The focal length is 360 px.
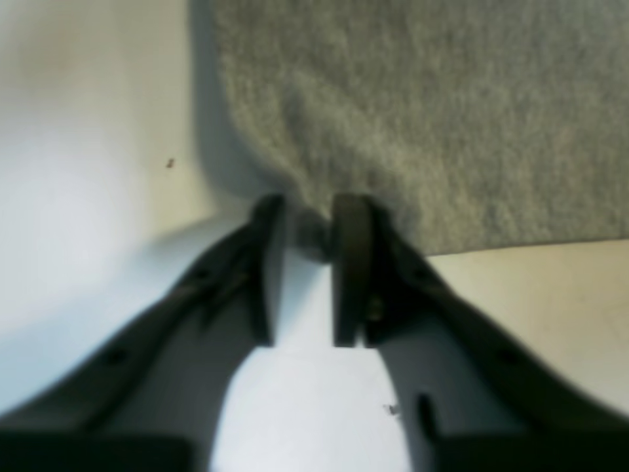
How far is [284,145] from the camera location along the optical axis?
124mm

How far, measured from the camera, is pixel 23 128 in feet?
0.365

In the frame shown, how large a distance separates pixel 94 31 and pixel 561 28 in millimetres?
172

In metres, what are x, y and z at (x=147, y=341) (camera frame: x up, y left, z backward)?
(-0.019, 0.030, -0.063)

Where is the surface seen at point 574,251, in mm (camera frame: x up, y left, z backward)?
(-7, -110, -149)

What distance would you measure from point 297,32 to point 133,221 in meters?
0.085

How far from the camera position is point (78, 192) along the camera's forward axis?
0.377 feet

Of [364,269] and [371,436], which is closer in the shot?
[364,269]

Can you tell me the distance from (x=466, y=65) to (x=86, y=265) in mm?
153

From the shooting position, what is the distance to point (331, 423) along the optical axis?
13.3 cm

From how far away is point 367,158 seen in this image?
5.10 inches

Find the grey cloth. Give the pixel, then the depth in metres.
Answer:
[480,118], 0.137 metres

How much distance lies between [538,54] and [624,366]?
5.55 inches

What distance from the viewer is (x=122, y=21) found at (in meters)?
0.114

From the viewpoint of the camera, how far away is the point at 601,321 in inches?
6.02

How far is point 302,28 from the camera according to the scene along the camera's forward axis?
0.123 metres

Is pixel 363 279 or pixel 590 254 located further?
pixel 590 254
